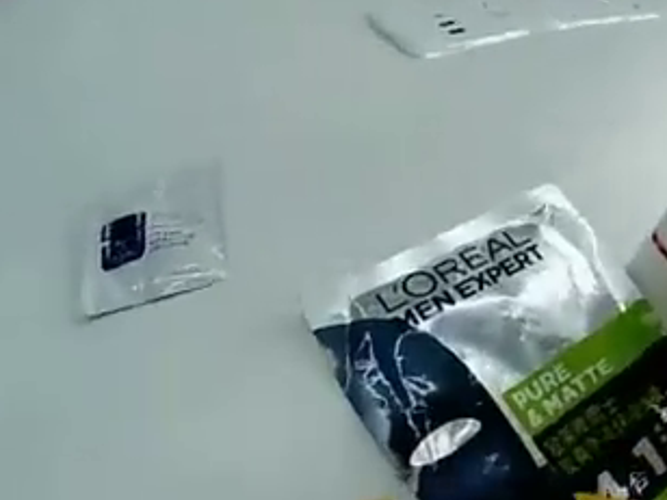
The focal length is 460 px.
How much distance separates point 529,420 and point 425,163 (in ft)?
0.39

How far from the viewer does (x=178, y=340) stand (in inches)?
6.20

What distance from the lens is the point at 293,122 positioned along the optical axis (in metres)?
0.21

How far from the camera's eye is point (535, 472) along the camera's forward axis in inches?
4.82

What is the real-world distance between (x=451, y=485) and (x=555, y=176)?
0.478 feet

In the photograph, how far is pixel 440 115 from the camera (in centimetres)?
21.5

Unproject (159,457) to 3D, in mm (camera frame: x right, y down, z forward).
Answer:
(-63, 65, 136)

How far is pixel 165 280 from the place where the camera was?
171 mm

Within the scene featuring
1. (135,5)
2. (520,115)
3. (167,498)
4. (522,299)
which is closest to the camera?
(167,498)

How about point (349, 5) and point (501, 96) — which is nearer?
point (501, 96)

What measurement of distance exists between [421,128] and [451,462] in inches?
5.84

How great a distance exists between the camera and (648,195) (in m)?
0.19

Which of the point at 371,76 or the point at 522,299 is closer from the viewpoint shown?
the point at 522,299

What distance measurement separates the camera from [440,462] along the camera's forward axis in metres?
0.13

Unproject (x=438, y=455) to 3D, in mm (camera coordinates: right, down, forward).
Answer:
(30, 64, 129)

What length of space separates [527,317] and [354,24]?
0.21 metres

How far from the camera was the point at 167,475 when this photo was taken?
132 mm

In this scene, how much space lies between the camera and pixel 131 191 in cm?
19.6

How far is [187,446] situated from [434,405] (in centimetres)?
8.4

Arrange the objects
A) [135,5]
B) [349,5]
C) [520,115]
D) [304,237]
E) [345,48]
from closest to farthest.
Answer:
[304,237]
[520,115]
[345,48]
[349,5]
[135,5]

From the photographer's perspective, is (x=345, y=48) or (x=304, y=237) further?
(x=345, y=48)

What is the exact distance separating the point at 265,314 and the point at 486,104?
0.501ft

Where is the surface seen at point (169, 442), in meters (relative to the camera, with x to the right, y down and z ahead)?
(-0.059, 0.061, 0.138)
